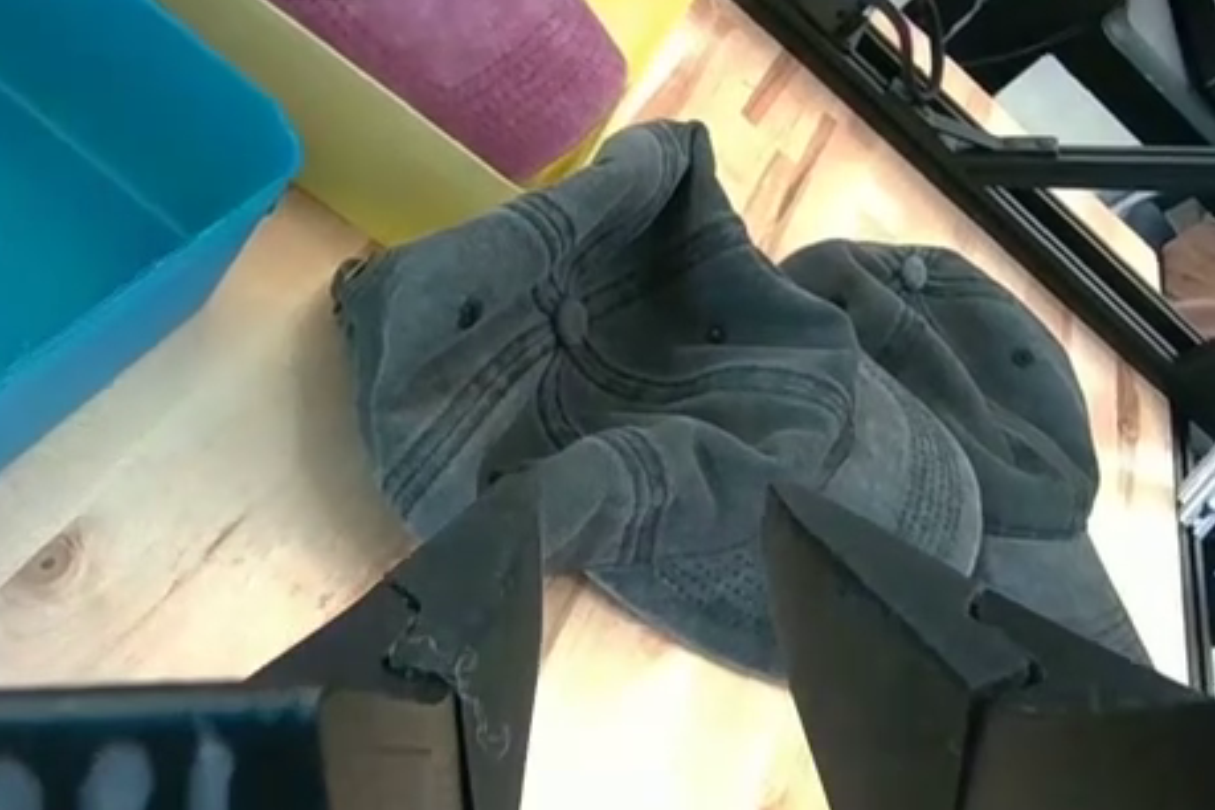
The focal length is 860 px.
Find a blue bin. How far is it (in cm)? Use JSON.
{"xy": [17, 162], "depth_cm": 25.7}
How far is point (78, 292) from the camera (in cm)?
24.8
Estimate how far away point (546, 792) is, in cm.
24.9
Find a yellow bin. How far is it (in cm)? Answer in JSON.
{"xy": [401, 181], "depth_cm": 28.1}
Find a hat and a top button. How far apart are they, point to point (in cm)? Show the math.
Hat: at (612, 374), depth ≈ 30.2 cm
Top button: at (570, 313), depth ≈ 28.9 cm
Offset in the image plane ≈ 2.5 cm
Depth offset = 30.2 - 28.9 = 1.3 cm
Distance = √(offset in the image plane² + depth offset²) = √(2.5² + 1.3²) = 2.8 cm
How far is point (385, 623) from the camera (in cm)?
6.7
